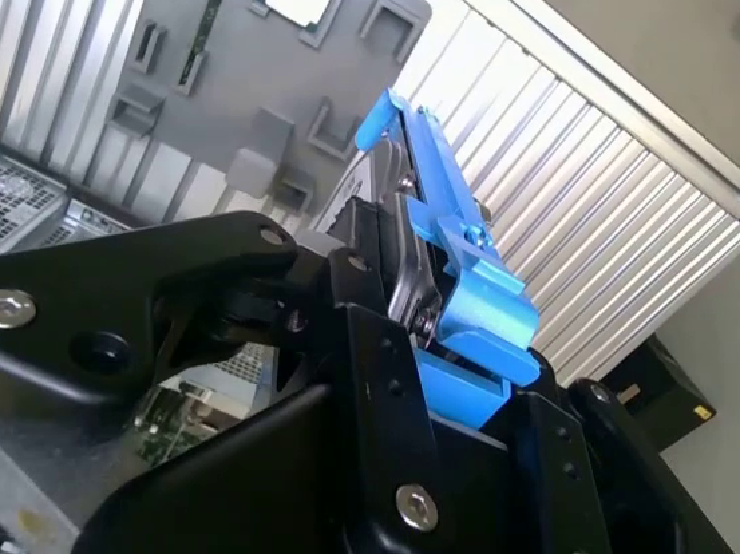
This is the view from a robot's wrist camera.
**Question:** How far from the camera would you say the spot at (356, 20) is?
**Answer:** 17.6 in, roughly.

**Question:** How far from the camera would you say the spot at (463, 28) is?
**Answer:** 18.4 in, roughly.

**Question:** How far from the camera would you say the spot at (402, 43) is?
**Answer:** 17.9 in, roughly.

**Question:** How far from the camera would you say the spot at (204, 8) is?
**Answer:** 17.2 in, roughly.

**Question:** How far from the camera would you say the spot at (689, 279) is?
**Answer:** 23.0 in, roughly.

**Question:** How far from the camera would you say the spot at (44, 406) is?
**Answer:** 2.5 in, roughly.

